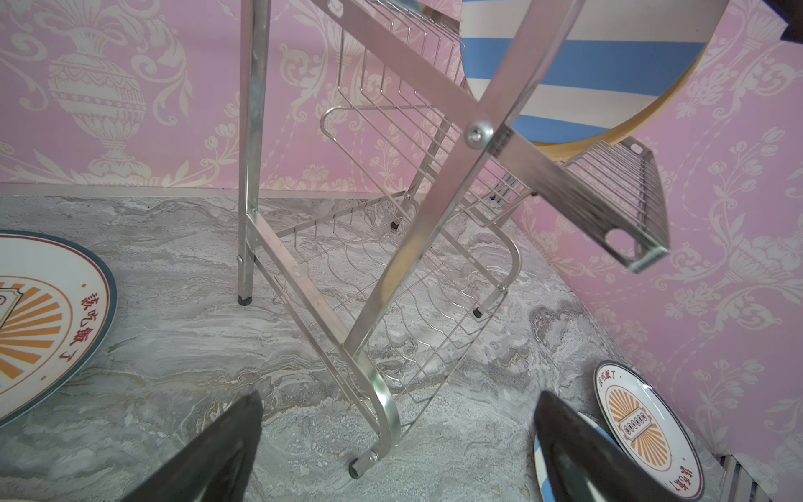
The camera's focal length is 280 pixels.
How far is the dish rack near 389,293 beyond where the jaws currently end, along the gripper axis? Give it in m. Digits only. 0.075
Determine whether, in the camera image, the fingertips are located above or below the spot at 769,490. above
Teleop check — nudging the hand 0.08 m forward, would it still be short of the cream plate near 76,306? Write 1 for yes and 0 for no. 1
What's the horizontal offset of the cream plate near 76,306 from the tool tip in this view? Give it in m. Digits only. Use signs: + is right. -0.324
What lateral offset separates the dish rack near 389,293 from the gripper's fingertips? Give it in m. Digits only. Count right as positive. -0.006
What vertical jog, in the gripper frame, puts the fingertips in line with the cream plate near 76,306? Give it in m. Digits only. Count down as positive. 0.089
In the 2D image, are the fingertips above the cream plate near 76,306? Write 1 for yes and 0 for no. 0
